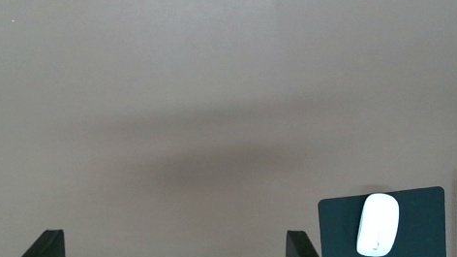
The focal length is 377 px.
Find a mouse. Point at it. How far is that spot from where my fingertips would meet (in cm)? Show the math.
Where the fingertips would meet: at (175, 239), depth ≈ 16.4 cm
Mouse: at (378, 224), depth ≈ 62.0 cm
Forward = object depth − fingertip depth = 62.0 − 16.4 = 45.6 cm
Right of the fingertips ≈ 30.9 cm
Down from the fingertips ≈ 14.9 cm
Total distance = √(forward² + right² + down²) = √(45.6² + 30.9² + 14.9²) = 57.1 cm
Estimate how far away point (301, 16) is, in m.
0.57
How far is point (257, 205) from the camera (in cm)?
63.5
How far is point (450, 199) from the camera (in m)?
0.62
